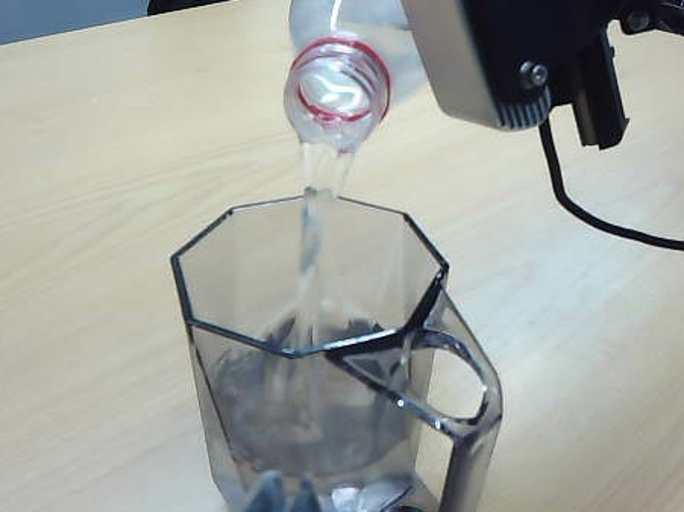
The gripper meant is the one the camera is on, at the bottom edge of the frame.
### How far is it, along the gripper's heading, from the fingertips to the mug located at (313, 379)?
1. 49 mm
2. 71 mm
2

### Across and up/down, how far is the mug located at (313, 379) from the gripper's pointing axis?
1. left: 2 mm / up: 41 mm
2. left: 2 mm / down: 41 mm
2

